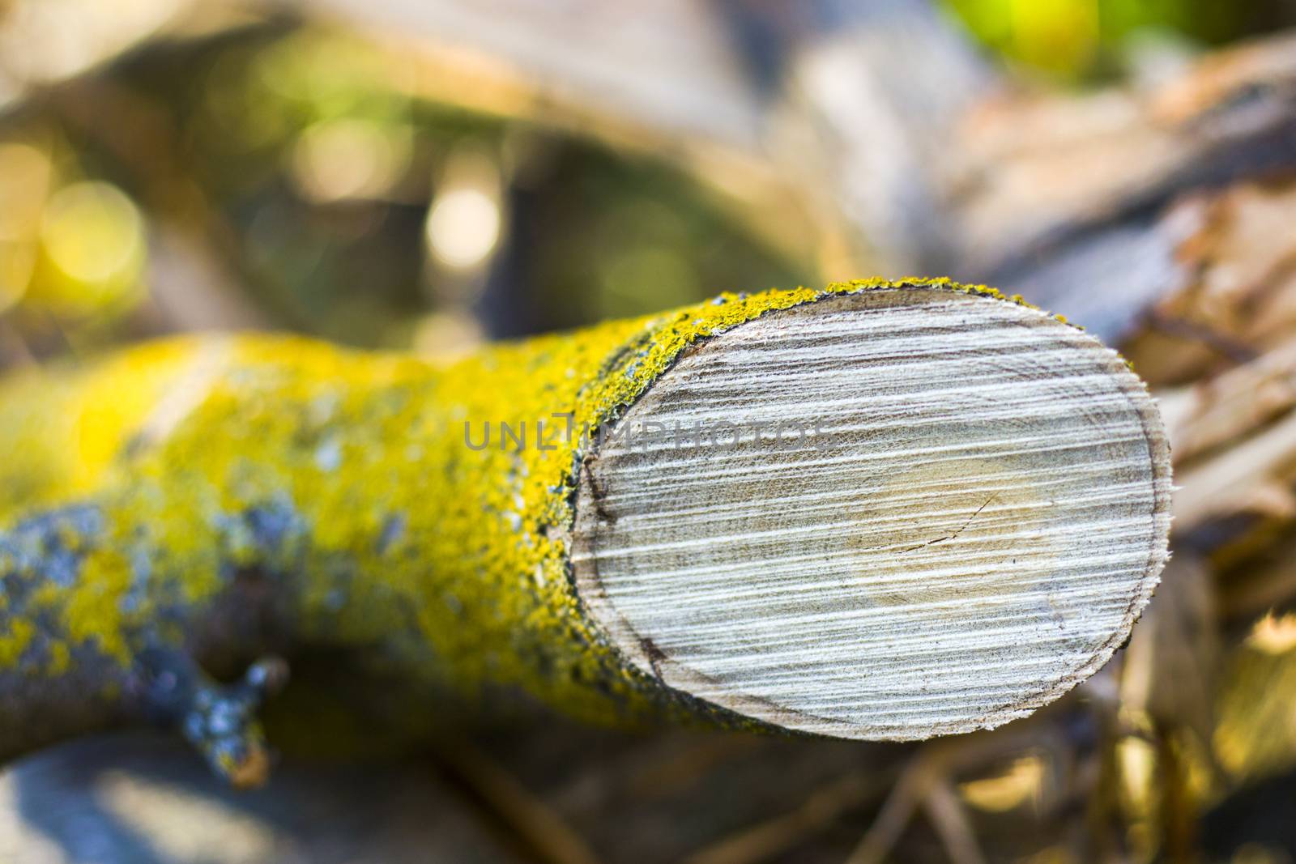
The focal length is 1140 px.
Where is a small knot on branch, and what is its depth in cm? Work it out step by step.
Location: (214, 710)
Edges: (142, 656), (270, 754)
Size in pixels = √((270 − 142)² + (754 − 656)²) = 161 px
Real size ≈ 1.8 cm
Distance from the camera = focal length × real size / size in pixels = 1140 × 1.8 / 161 = 12.7 cm
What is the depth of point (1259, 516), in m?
0.145
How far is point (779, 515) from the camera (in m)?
0.094
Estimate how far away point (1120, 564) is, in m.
0.093
